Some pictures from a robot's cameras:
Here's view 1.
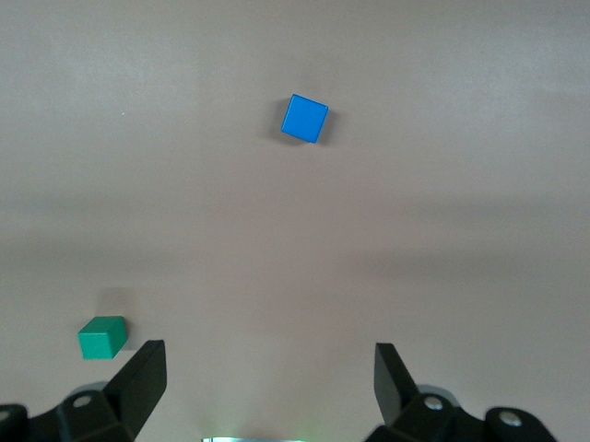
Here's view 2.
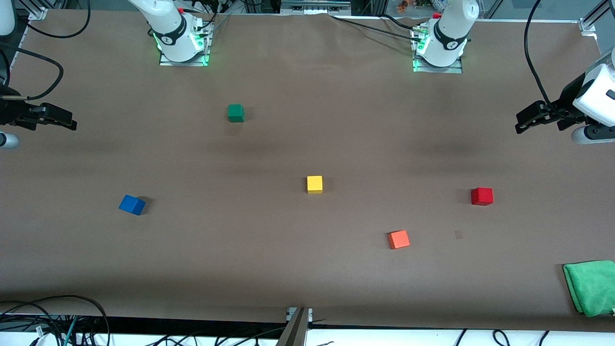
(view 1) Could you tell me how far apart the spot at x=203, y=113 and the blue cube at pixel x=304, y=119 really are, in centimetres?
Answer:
15.2
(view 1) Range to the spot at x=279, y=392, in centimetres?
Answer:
64.4
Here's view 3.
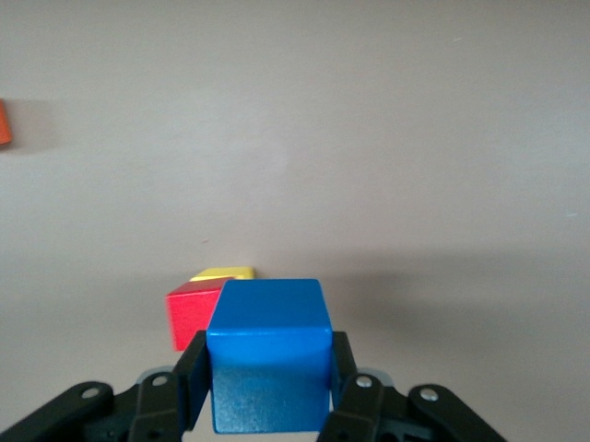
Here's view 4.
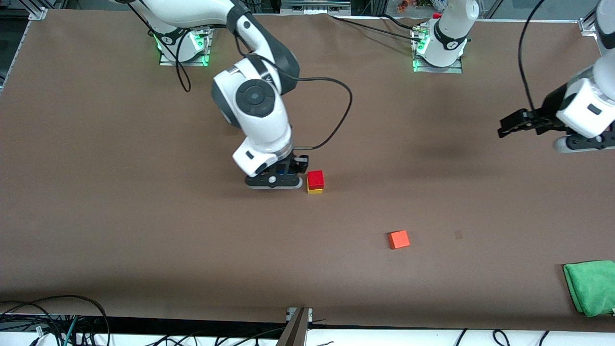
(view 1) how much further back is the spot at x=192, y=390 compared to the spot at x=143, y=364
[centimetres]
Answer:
51.5
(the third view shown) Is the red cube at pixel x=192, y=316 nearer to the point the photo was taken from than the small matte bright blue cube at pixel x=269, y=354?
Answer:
nope
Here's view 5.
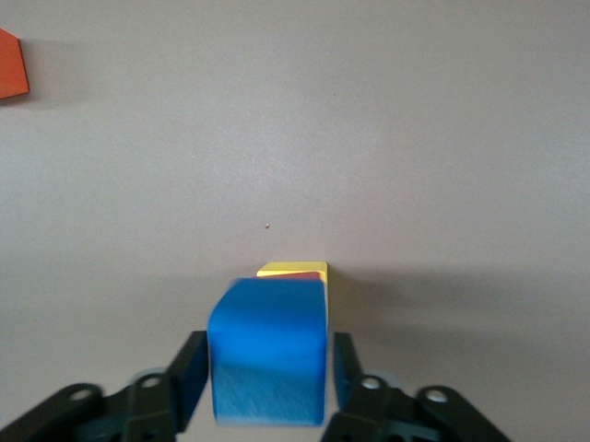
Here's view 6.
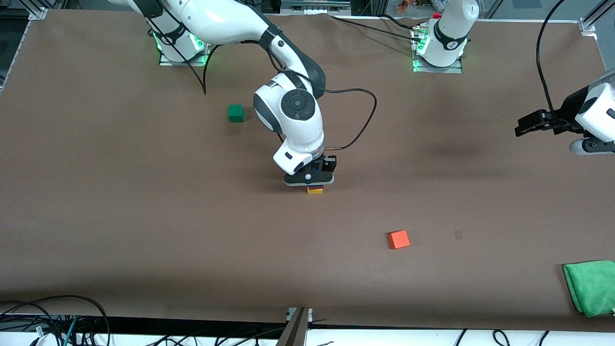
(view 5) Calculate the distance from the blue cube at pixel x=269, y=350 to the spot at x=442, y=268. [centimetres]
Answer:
19.3
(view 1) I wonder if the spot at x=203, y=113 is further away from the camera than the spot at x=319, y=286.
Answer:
nope
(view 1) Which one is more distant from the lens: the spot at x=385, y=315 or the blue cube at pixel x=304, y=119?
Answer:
spot at x=385, y=315
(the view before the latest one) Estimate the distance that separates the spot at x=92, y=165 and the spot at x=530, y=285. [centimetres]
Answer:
37.9
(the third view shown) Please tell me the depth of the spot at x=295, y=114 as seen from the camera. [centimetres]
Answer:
37.0
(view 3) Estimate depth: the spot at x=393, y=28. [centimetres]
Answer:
35.7
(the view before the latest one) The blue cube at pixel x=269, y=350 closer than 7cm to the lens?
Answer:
nope
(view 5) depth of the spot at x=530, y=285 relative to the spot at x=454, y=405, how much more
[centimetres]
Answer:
17.8
